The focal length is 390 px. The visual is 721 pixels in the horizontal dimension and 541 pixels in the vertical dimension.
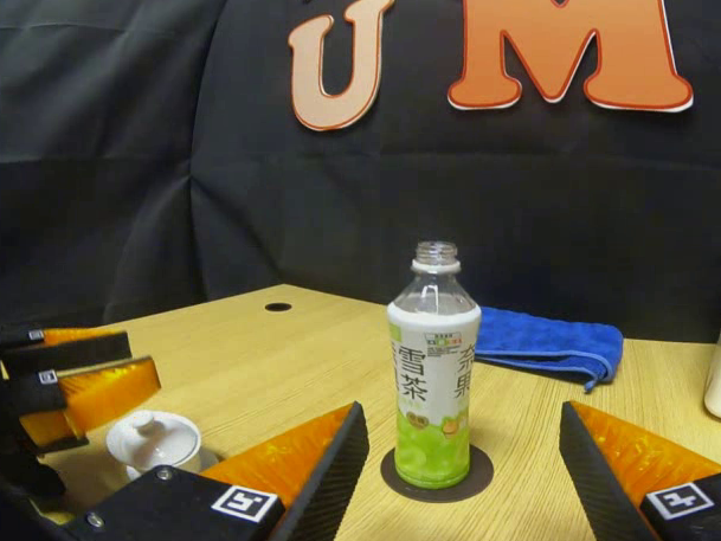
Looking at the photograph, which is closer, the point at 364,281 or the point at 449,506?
the point at 449,506

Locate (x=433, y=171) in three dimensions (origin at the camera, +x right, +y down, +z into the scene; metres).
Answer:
(0.107, -0.171, 0.553)

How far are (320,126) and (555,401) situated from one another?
2.123ft

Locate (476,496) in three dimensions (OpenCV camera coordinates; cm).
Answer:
(7.2, 19.5, 23.0)

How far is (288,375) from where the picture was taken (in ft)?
1.455

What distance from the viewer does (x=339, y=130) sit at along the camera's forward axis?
65.5cm

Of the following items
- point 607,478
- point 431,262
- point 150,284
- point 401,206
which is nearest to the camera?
point 607,478

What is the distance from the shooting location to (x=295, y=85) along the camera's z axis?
0.711m

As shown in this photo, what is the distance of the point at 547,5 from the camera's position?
0.349 metres

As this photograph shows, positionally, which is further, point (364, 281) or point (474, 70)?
point (364, 281)

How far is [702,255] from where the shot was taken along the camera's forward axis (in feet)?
1.078

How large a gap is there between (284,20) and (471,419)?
0.950 metres

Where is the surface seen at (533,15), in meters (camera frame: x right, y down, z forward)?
(0.208, -0.395, 0.369)

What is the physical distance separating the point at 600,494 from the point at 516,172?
47.5 centimetres

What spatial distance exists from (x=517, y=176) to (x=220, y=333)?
1.730ft

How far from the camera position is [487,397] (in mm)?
372

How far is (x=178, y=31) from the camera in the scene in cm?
82.9

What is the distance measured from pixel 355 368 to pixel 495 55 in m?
0.508

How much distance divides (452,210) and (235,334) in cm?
40.8

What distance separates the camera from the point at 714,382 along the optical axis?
0.757 feet

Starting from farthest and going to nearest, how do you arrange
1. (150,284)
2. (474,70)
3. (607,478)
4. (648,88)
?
1. (150,284)
2. (474,70)
3. (648,88)
4. (607,478)

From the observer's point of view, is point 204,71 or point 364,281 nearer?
point 364,281

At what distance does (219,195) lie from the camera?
949mm
